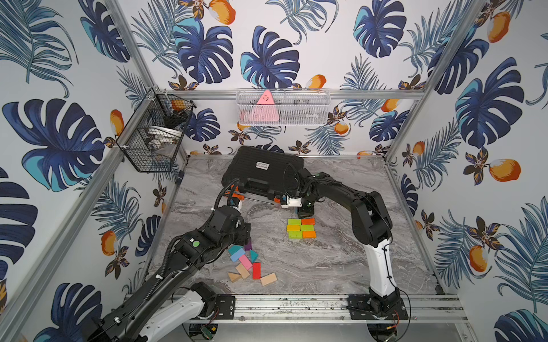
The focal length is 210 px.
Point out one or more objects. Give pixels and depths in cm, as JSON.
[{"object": "small teal block", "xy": [254, 256], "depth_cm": 86.1}, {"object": "pink block", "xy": [245, 261], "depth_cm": 85.7}, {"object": "black wire basket", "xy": [152, 140], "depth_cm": 84.7}, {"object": "natural wood triangle block", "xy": [233, 276], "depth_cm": 81.1}, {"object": "natural wood rectangular block", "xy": [265, 280], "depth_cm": 81.5}, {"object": "red block", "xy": [257, 266], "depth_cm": 84.8}]
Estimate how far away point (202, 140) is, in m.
1.201
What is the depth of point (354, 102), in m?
1.003
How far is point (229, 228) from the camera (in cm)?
56.5
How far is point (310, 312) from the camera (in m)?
0.754
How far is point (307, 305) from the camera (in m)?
0.769
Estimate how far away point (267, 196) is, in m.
1.019
